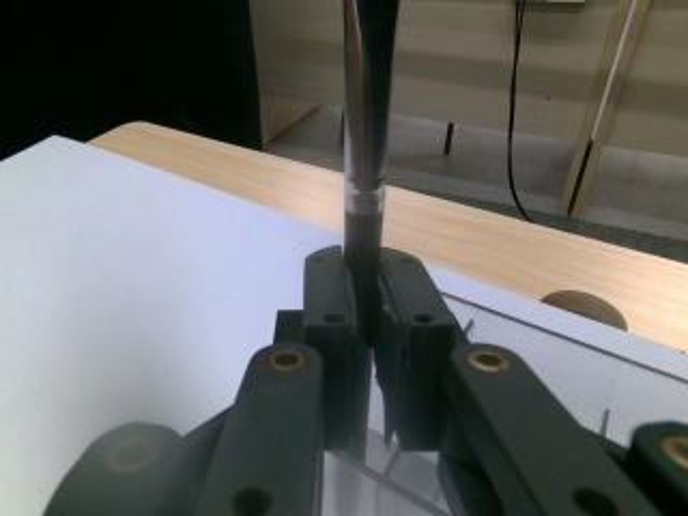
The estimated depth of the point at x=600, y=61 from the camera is 113.7 centimetres.
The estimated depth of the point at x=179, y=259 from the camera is 32.3 centimetres.
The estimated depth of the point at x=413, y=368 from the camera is 7.7 centimetres.
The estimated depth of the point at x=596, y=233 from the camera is 138.5 centimetres.
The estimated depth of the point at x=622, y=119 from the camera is 119.7 centimetres.
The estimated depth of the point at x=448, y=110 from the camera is 138.0 centimetres.
